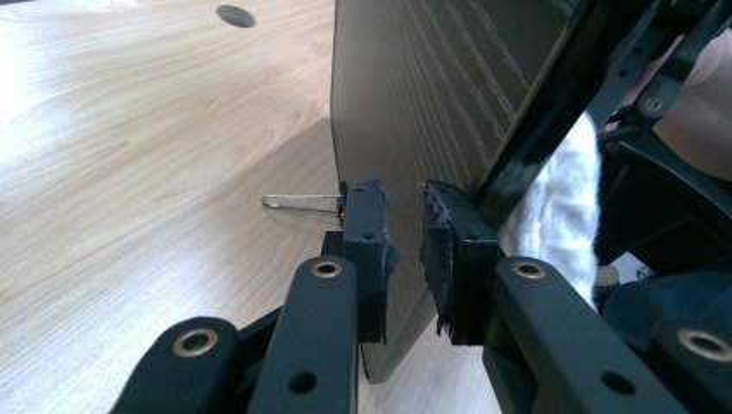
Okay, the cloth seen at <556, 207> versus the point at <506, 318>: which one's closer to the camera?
the point at <506, 318>
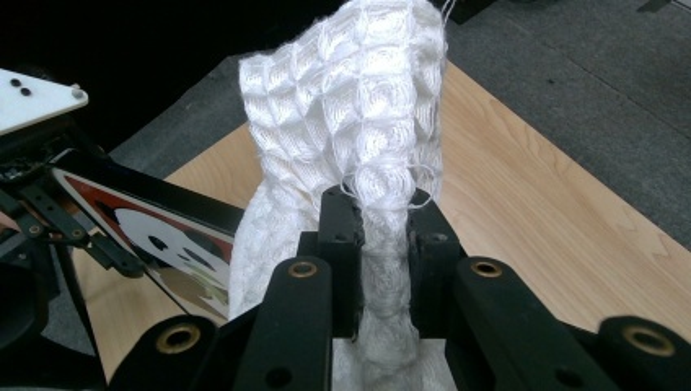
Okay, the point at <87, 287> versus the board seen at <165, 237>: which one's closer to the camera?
the board seen at <165, 237>
